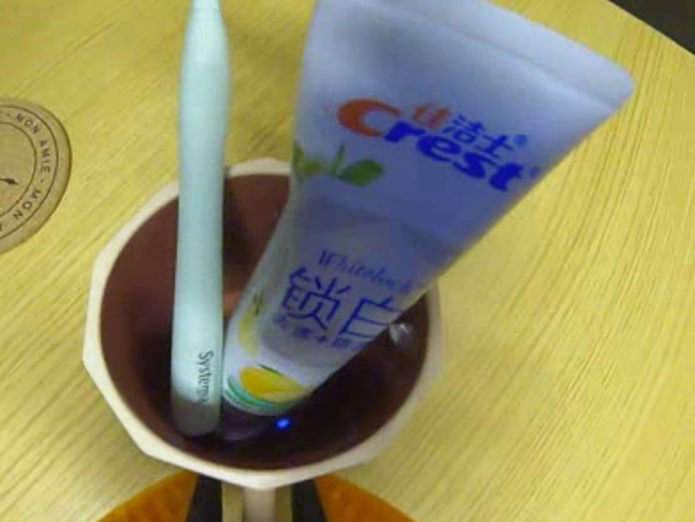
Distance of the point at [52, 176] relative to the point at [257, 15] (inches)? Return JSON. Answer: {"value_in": 6.0}
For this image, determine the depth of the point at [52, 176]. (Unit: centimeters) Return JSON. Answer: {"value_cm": 23.0}
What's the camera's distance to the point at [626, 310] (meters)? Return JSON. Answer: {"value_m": 0.243}
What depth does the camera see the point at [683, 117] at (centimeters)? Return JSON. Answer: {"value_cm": 29.8}
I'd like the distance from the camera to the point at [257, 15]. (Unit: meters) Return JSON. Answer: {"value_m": 0.284}
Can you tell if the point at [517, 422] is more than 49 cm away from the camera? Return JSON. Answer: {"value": false}
